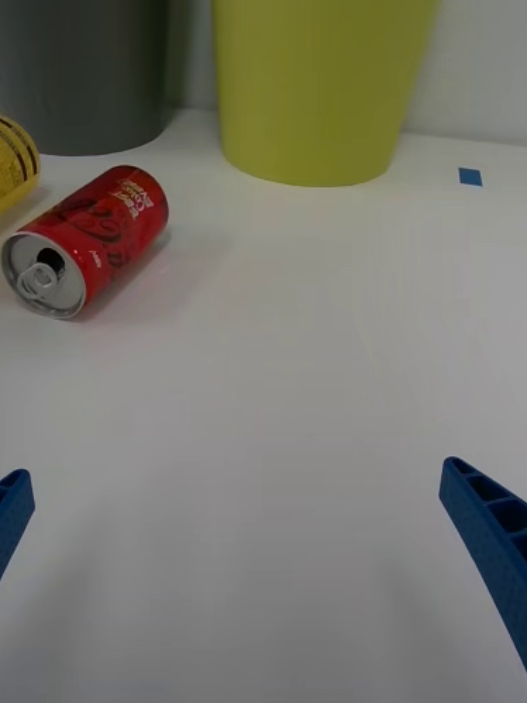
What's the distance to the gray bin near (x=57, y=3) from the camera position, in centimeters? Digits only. 40
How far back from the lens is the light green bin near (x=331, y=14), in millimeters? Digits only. 362
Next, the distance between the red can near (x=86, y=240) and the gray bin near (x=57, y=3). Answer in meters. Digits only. 0.24
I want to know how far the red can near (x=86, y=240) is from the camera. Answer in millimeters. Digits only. 283
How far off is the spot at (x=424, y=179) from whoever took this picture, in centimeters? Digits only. 49
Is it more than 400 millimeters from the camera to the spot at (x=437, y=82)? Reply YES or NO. YES.
